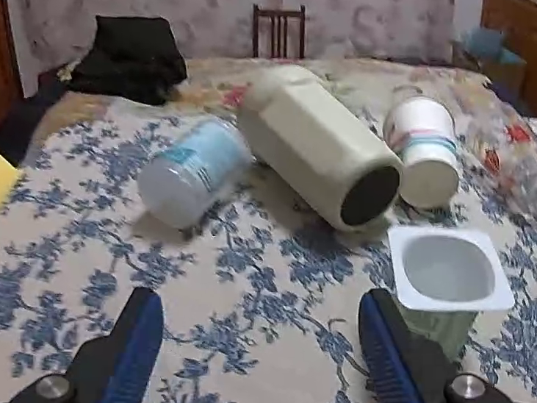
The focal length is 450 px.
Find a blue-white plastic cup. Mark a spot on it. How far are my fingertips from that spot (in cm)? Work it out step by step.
Where the fingertips would meet: pixel (262, 300), depth ≈ 13.1 cm
Blue-white plastic cup: pixel (194, 173), depth ≈ 31.1 cm
Forward = object depth - fingertip depth = 31.1 - 13.1 = 18.0 cm
Right of the fingertips ≈ -4.8 cm
Down from the fingertips ≈ -4.2 cm
Straight-line distance = sqrt(forward^2 + right^2 + down^2) = sqrt(18.0^2 + (-4.8)^2 + (-4.2)^2) = 19.1 cm
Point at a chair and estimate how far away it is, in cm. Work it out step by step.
Location: (280, 31)
Opposite edges: (251, 31), (305, 34)
Size in the image = sqrt((305 - 251)^2 + (34 - 31)^2) = 54 px
Real size ≈ 26.1 cm
Distance = focal length * real size / size in the image = 450 * 26.1 / 54 = 217.5 cm
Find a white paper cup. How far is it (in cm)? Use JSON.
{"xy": [424, 150], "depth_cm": 33.5}
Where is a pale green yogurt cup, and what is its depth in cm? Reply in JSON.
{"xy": [451, 283], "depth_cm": 22.8}
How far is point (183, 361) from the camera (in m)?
0.23
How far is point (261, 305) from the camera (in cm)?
27.0
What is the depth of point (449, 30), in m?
2.06
